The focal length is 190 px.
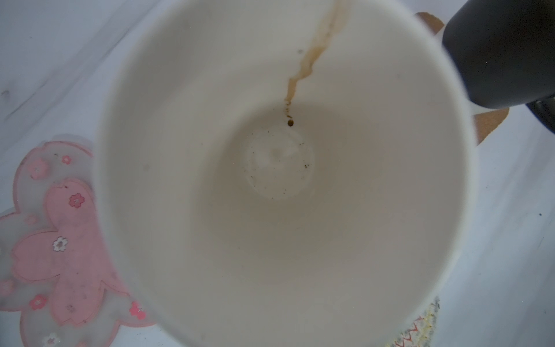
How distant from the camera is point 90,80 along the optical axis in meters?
0.16

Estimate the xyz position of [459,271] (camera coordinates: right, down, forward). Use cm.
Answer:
(15.9, 8.3, 16.7)

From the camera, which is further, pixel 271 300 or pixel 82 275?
pixel 82 275

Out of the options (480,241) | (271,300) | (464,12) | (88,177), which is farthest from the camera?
(480,241)

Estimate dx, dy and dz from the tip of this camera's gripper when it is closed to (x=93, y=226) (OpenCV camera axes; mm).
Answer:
(-137, -10, 54)

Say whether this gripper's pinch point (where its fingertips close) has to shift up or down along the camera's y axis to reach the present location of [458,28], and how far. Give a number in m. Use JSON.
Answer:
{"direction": "up", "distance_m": 0.139}

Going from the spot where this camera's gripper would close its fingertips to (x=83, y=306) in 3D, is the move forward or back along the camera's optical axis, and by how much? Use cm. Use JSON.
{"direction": "forward", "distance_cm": 4.9}

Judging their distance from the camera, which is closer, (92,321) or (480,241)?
(92,321)

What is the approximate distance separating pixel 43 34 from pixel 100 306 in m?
0.21

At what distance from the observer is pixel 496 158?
0.18 metres

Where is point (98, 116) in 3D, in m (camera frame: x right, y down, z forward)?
(-0.142, -0.039, 0.156)

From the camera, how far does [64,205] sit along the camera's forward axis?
0.484 feet

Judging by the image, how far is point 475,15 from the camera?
0.12 meters

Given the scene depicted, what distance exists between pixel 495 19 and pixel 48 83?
30.8 cm

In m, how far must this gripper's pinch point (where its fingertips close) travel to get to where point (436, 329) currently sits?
0.17

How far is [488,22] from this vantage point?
11.1cm

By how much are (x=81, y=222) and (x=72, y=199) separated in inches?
0.71

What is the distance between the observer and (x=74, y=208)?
0.15 metres

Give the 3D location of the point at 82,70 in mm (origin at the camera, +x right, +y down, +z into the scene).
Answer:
(-157, -75, 159)

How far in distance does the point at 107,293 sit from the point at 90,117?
0.421 ft

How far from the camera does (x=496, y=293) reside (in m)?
0.17

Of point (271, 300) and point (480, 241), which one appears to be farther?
point (480, 241)

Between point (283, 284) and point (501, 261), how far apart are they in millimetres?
221

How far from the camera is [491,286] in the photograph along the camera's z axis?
16.8 cm

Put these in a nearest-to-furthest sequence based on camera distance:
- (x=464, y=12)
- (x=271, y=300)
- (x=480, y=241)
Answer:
(x=271, y=300) → (x=464, y=12) → (x=480, y=241)

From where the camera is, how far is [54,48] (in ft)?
0.52

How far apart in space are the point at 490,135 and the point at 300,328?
237mm
